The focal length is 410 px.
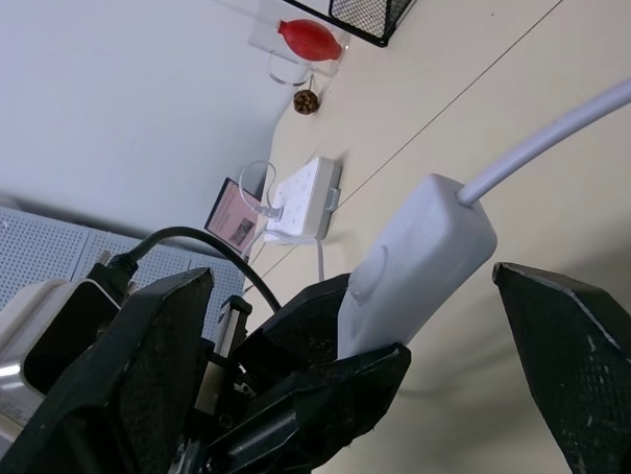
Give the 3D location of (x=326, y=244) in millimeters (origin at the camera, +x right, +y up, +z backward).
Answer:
(12, -8, -437)

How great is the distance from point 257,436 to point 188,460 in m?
0.03

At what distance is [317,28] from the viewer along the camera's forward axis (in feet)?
1.84

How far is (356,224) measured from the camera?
0.38m

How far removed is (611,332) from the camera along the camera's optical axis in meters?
0.06

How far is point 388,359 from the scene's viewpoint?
0.340 ft

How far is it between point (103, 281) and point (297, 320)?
0.230 ft

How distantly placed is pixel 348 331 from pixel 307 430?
0.090ft

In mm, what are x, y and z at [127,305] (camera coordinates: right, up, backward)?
(-34, -12, -74)

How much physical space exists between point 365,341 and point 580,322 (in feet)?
0.17

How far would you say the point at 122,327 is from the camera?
6.7cm

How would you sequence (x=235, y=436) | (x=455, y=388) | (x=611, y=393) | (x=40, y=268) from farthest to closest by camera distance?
1. (x=40, y=268)
2. (x=455, y=388)
3. (x=235, y=436)
4. (x=611, y=393)

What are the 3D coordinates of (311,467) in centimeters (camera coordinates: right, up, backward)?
(-0.1, -6.5, -11.4)

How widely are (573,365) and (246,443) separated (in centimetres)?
8.9

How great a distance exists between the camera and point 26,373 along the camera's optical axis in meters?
0.11

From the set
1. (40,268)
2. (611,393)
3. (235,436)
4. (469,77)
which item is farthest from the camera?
(40,268)

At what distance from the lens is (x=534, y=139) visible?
0.281 feet

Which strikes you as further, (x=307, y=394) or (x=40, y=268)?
(x=40, y=268)

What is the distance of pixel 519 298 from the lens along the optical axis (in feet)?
0.29

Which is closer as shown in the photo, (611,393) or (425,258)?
(611,393)

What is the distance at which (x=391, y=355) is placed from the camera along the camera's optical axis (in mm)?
104

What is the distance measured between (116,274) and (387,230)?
105mm

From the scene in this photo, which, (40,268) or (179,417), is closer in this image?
(179,417)
